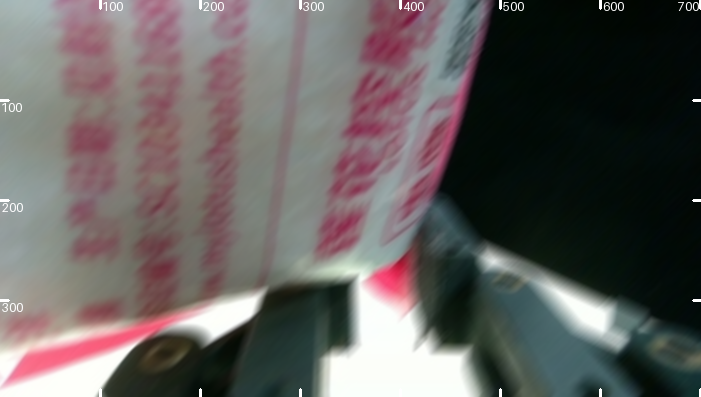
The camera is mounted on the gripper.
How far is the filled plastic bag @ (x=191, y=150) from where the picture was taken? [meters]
Around 0.047 m.
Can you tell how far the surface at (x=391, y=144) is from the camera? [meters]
Around 0.061 m.
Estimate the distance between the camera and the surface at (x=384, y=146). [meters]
Around 0.060 m.
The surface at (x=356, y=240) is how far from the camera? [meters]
Around 0.069 m.
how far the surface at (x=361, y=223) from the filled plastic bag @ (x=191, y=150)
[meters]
Around 0.033 m.
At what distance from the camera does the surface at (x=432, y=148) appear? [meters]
Around 0.068 m.
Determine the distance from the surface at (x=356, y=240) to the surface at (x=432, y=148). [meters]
Around 0.023 m.
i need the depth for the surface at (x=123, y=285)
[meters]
Around 0.053 m.
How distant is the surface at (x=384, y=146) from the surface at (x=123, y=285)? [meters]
Around 0.046 m.
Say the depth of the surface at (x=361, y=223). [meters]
Around 0.067 m.
